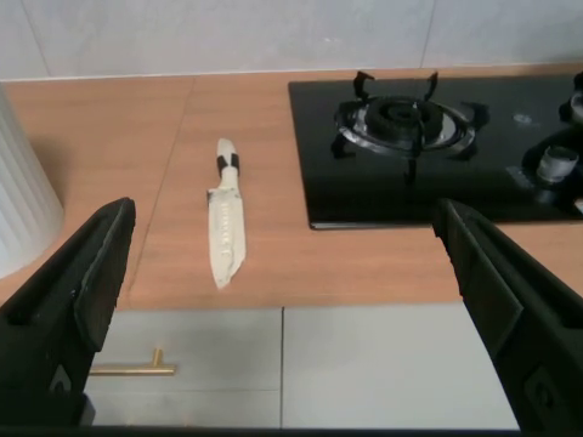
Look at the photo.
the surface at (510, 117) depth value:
70.6 cm
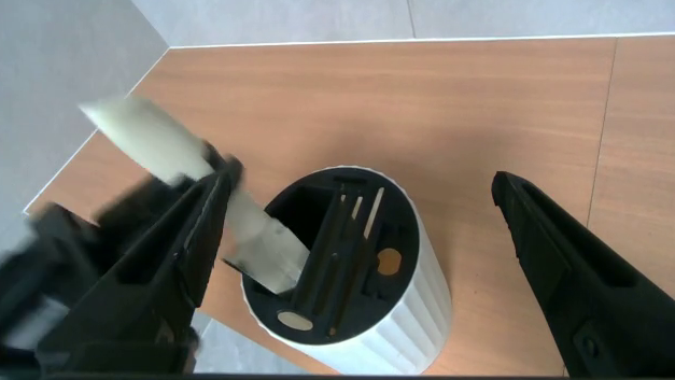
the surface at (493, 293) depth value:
40.4 cm
